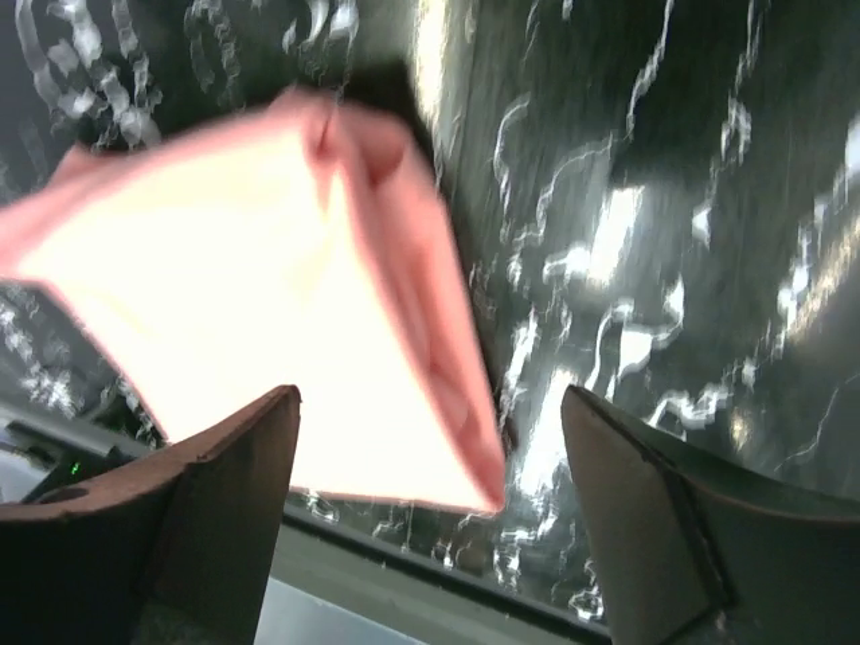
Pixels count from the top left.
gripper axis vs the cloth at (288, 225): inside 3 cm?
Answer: no
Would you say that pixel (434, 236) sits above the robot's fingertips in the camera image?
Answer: yes
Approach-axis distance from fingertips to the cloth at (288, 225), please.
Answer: approximately 8 cm
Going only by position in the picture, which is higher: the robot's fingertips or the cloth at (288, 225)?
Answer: the cloth at (288, 225)
